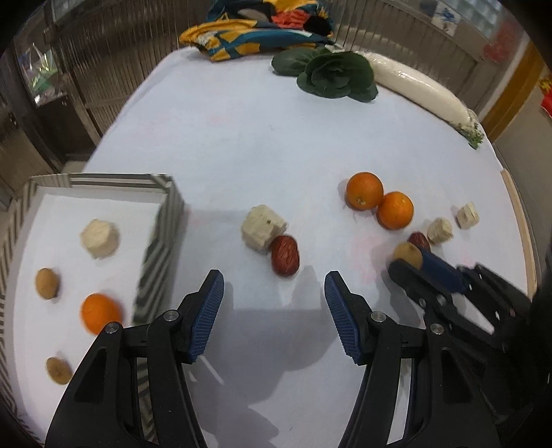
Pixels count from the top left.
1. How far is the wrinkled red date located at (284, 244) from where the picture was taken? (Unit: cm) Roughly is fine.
It's about 14cm away.
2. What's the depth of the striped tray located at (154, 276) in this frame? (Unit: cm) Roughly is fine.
11cm.
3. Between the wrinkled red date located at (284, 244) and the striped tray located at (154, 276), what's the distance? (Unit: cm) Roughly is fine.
It's about 9cm.
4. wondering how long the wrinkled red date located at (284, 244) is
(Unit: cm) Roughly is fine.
Estimated 3cm.
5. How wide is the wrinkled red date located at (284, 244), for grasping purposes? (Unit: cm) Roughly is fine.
Looks like 2cm.
